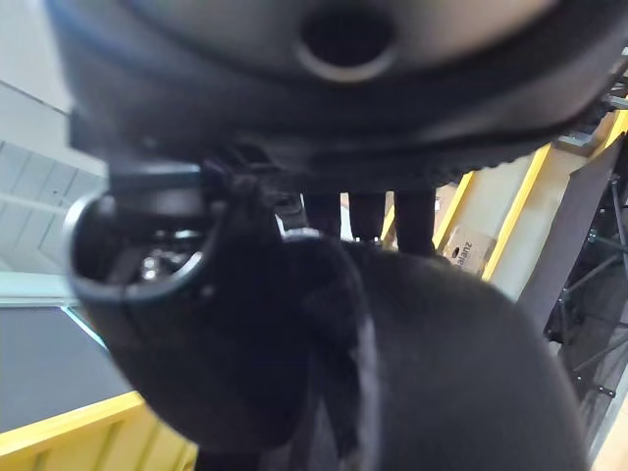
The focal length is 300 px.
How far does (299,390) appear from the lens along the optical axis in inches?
2.81

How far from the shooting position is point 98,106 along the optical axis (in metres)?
0.051

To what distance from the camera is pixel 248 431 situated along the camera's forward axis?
0.070m

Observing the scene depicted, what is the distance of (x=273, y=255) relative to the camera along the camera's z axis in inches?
2.63

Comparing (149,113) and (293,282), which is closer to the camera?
(149,113)

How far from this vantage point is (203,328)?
61 mm

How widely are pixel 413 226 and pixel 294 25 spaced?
10.1cm

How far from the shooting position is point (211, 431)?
0.230ft

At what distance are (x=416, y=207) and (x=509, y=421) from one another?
0.087m

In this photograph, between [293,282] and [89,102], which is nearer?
[89,102]

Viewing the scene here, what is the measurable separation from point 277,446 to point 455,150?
79 mm

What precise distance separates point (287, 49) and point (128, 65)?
0.025 m

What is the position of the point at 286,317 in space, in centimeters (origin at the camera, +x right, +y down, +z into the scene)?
(-0.8, 1.8, 6.9)

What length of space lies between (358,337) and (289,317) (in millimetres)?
18

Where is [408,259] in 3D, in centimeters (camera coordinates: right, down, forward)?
(2.2, 0.4, 7.1)

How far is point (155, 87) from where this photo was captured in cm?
4.8

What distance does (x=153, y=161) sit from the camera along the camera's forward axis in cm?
5.6

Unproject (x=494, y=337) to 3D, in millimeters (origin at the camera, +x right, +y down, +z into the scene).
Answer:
(36, 20, 60)

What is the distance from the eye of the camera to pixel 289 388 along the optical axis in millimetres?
71
